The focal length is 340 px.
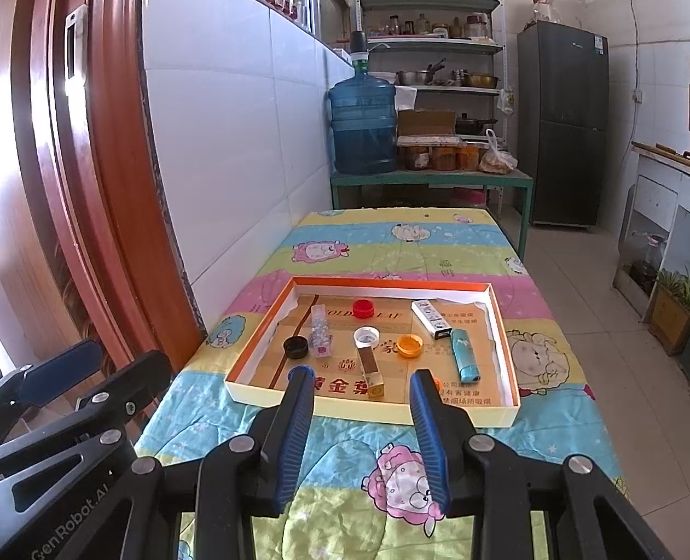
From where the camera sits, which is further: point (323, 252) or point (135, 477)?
point (323, 252)

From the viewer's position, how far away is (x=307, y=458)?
0.28m

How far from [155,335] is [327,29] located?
214.6 cm

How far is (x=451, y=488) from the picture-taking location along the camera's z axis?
6.6 centimetres

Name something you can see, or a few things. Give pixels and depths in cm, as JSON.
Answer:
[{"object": "small gold box", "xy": [371, 373], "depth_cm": 34.2}, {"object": "blue lighter", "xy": [465, 354], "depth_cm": 35.7}, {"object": "shallow cardboard tray", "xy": [363, 411], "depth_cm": 29.9}]

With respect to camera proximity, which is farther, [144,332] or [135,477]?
[144,332]

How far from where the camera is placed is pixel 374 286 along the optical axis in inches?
19.41

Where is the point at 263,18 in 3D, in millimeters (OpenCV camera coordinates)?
(-191, -586, 567)

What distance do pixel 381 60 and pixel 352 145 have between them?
143.3 cm

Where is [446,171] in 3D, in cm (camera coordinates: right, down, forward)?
(39.5, -43.1, 124.1)

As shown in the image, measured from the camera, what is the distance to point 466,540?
189 mm

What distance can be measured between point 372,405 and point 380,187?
1883 millimetres

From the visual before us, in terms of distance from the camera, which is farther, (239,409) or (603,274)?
(603,274)

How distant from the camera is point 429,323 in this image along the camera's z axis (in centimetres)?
41.4

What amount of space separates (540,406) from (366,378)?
19.1cm

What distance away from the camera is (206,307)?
47.2 cm

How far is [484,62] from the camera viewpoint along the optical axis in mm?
2010

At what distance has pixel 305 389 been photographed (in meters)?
0.11
